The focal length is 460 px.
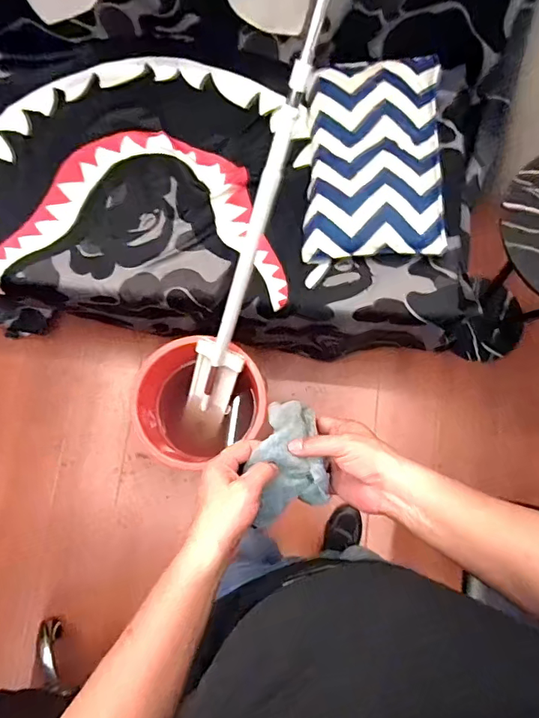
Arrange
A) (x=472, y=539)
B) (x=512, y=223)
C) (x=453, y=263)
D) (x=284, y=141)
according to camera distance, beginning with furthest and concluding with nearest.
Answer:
(x=453, y=263)
(x=512, y=223)
(x=284, y=141)
(x=472, y=539)

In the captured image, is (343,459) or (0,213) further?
(0,213)

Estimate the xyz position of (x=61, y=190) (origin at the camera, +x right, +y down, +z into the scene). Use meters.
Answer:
(-0.556, -0.448, 1.273)

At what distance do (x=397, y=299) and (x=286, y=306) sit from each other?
0.282m

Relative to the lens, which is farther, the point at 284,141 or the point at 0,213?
the point at 0,213

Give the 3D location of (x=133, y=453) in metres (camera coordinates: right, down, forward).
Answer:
(-0.443, 0.311, 1.503)

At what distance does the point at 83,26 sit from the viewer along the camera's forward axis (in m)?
1.275

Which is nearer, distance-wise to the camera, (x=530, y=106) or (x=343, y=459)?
(x=343, y=459)

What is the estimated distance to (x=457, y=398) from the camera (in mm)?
1506

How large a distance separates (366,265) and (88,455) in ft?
3.565

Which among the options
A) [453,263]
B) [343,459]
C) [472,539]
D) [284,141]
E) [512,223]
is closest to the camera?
[472,539]

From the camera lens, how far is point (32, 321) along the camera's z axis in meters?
1.555

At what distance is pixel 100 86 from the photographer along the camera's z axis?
135.0 cm

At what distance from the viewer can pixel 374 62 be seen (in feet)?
4.052

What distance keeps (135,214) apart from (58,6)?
0.542 meters

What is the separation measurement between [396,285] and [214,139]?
2.242 ft

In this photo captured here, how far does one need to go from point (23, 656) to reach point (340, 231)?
61.44 inches

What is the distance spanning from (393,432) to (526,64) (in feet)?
3.596

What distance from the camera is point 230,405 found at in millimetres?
1285

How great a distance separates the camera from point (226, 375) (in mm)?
1235

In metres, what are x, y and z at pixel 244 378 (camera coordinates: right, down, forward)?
(-0.067, 0.054, 1.234)

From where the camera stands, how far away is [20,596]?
4.830ft

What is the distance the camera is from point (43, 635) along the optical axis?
4.209ft
